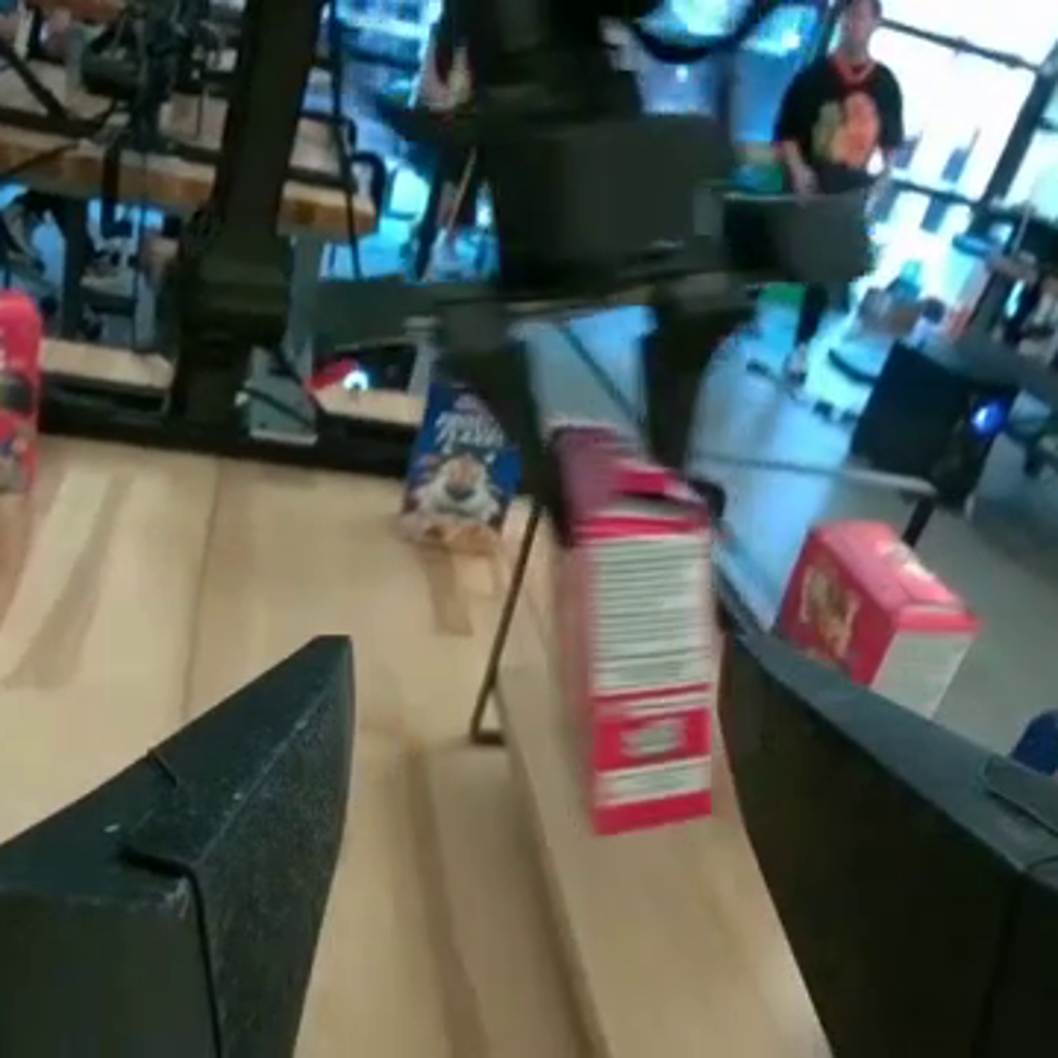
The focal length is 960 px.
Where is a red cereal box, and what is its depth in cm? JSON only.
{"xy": [636, 618], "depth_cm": 29.9}
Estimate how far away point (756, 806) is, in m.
0.095
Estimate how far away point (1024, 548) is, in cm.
335.4
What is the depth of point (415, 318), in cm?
29.7
